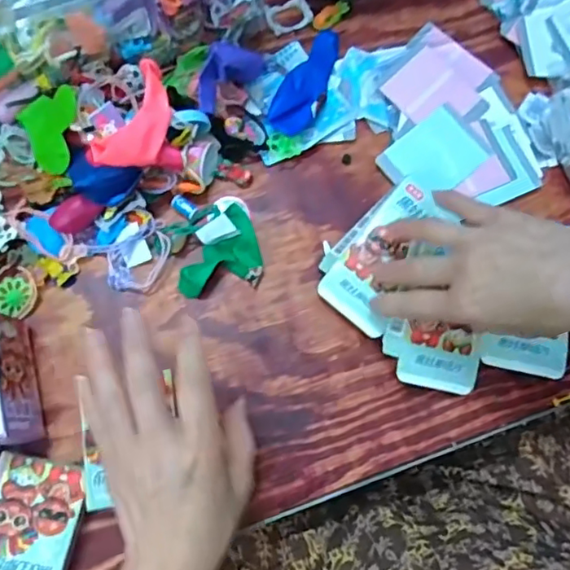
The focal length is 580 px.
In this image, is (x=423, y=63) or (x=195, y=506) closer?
(x=195, y=506)

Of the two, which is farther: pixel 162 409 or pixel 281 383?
pixel 281 383

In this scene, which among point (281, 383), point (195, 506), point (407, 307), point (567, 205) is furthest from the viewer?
point (567, 205)

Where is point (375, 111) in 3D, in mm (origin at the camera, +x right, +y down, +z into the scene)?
(83, -159, 530)

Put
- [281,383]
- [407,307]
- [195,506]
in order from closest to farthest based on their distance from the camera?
[195,506], [407,307], [281,383]

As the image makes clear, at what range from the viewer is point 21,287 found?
47.2cm

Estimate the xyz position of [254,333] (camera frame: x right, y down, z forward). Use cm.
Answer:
(-2.5, 4.0, 47.3)

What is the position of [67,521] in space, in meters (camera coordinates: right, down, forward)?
(-0.154, 0.168, 0.412)

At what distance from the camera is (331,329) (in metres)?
0.479

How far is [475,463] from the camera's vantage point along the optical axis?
0.518 m

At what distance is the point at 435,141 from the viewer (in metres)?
0.515

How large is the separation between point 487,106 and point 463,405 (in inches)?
10.71

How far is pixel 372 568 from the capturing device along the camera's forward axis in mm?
421

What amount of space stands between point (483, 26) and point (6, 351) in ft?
1.697

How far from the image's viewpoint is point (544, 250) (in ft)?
1.132

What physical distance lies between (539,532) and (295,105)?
0.393m

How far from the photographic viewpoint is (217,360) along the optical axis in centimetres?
46.9

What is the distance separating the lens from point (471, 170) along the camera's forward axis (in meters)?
0.508

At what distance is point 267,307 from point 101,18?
0.265 metres

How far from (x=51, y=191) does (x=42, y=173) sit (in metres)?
0.019

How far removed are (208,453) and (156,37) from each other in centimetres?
34.7

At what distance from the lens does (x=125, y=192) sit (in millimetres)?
469

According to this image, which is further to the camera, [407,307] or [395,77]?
[395,77]
